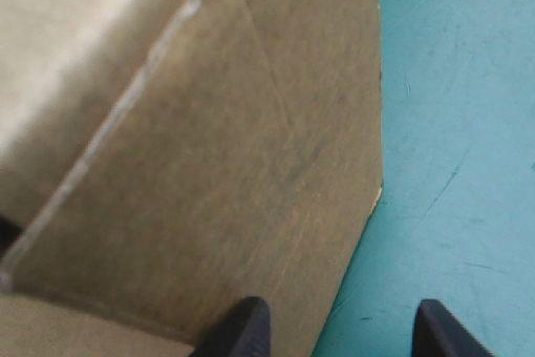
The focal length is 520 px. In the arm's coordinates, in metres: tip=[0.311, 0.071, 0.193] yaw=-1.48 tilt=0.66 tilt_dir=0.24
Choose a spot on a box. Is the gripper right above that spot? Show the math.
Box: at (211, 161)
Where the gripper would land: (364, 345)
Gap right in the picture ≈ -0.016 m
Gap up in the picture ≈ 0.025 m
Picture right, in the arm's axes = (cos(yaw), sin(yaw)) = (cos(-1.48), sin(-1.48)) = (0.091, -0.996)
Picture up, in the arm's axes = (-sin(yaw), cos(yaw)) = (0.996, 0.091)
Move = gap right * picture right + gap up * picture up = -0.016 * (0.091, -0.996) + 0.025 * (0.996, 0.091) = (0.023, 0.018) m
Target = tip + move = (0.311, 0.071) + (0.023, 0.018) = (0.334, 0.089) m
Length of the move = sqrt(0.023^2 + 0.018^2) = 0.029 m
Lined up (within 0.02 m)? 0.029 >= 0.02, so no
